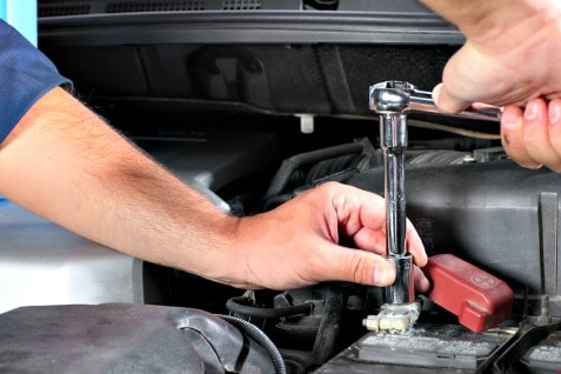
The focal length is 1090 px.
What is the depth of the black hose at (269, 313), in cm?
122.5
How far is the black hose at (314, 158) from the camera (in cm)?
145.1
